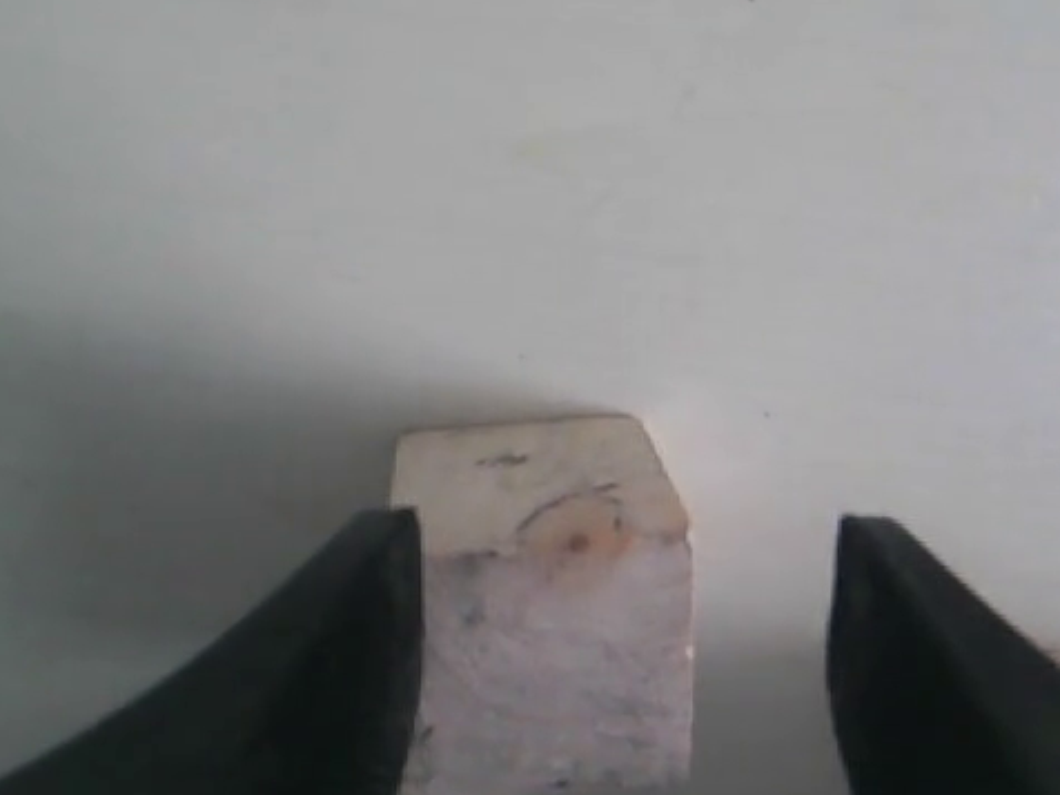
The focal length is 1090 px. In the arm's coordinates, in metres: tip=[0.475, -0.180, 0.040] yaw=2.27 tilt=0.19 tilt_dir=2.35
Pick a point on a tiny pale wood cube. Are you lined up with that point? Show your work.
Tiny pale wood cube: pixel (555, 695)
Spot straight below the gripper: (600, 476)
Offset right in the picture ≈ -0.008 m
Offset up in the picture ≈ -0.026 m
Picture right, in the arm's axes = (cos(yaw), sin(yaw)) = (cos(2.27), sin(2.27)) = (-0.644, 0.765)
Picture up, in the arm's axes = (-sin(yaw), cos(yaw)) = (-0.765, -0.644)
Move = offset right * picture right + offset up * picture up = -0.008 * (-0.644, 0.765) + (-0.026) * (-0.765, -0.644) = (0.025, 0.011) m
Goal = tip + move = (0.475, -0.180) + (0.025, 0.011) = (0.500, -0.169) m
Distance to move = sqrt(0.025^2 + 0.011^2) = 0.027 m
Lined up (within 0.02 m)? 0.027 >= 0.02, so no
